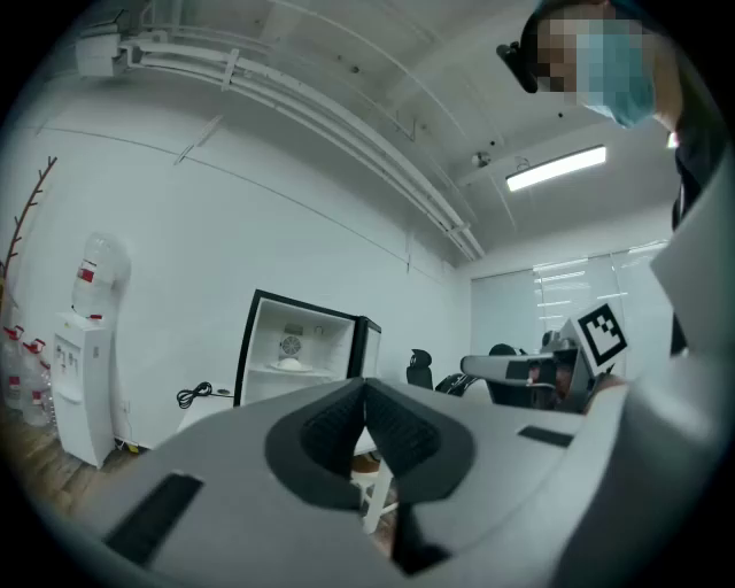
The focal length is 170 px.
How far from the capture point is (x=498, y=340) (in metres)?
2.08

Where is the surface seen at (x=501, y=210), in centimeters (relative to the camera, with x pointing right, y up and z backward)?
(251.9, 154.0, -256.9)

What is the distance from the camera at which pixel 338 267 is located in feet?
4.79

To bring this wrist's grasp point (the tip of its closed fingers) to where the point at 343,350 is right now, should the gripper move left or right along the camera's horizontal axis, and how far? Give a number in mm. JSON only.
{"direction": "left", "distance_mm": 100}

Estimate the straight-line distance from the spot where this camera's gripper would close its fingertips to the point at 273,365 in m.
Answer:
0.61

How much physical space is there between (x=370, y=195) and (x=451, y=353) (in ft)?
8.25

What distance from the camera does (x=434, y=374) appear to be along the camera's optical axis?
2.08 m

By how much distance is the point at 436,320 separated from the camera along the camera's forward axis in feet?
7.52

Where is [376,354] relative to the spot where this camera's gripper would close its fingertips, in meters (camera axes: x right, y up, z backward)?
(0.046, -0.281, -0.803)

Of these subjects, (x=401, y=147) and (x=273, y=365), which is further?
(x=401, y=147)

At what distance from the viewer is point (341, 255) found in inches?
59.16

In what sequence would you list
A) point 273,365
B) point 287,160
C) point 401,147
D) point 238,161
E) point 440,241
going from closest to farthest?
point 273,365 < point 238,161 < point 287,160 < point 401,147 < point 440,241

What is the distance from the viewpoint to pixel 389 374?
1600 mm

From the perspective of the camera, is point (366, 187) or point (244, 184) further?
point (366, 187)

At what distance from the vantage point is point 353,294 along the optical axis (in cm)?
150.4

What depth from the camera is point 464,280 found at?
2.80 metres

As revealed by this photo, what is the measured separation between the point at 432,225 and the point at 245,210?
2.68 meters

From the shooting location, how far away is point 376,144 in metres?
1.25

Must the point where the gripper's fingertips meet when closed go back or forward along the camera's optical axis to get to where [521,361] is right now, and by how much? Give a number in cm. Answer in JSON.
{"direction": "forward", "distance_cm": 2.3}

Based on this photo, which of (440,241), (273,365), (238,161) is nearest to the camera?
(273,365)

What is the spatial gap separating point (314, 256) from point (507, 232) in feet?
10.22

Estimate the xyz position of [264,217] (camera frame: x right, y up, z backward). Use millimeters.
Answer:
(-756, 564, -1125)

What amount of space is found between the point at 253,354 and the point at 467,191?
354.5 centimetres

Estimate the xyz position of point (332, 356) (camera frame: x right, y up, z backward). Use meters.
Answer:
(-0.153, -0.288, -0.750)

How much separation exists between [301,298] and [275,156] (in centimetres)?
131.9

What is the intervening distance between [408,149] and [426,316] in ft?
7.21

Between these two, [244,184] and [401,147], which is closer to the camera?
[244,184]
